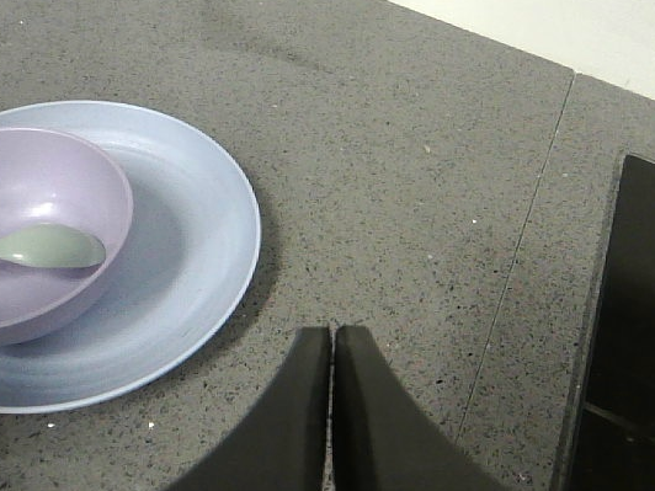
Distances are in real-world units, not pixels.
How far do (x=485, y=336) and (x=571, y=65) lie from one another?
34.5cm

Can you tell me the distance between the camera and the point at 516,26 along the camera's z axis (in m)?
0.585

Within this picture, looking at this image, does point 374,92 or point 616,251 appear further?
point 374,92

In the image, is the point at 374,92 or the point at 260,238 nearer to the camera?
the point at 260,238

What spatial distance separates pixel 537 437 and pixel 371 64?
346 millimetres

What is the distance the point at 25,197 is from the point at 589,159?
426 millimetres

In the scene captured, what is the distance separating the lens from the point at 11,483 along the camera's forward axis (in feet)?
0.943

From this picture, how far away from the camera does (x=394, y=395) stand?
90 millimetres

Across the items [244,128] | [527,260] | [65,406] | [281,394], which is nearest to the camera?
[281,394]

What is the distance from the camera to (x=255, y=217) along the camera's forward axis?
38.1 cm

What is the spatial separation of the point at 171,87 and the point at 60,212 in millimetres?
152

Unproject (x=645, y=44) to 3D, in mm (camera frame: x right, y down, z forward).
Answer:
(291, -184, 549)

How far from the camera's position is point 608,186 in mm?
486

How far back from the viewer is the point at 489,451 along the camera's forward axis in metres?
0.330

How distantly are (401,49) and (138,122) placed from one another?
10.45 inches

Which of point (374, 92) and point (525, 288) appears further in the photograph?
point (374, 92)

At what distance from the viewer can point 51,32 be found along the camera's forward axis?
0.508m

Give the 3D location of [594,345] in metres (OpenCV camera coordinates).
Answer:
(0.167, 0.062, 0.382)

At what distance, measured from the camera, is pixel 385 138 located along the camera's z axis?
0.482 metres

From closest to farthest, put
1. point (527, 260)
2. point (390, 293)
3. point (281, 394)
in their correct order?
1. point (281, 394)
2. point (390, 293)
3. point (527, 260)

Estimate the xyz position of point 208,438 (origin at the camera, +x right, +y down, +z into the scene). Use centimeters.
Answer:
(-5.9, 9.7, 31.1)

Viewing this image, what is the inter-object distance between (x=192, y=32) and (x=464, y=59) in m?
0.252

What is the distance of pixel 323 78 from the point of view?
0.520 m
